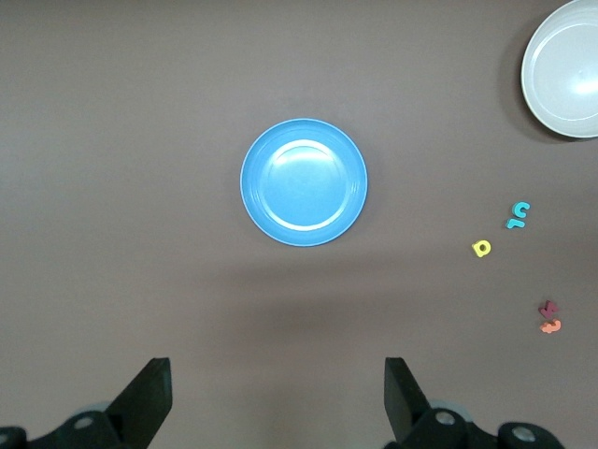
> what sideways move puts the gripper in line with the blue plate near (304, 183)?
right by 1.3 cm
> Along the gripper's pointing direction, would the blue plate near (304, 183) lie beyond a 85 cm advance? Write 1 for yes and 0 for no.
0
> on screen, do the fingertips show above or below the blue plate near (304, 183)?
below
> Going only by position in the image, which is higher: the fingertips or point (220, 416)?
the fingertips
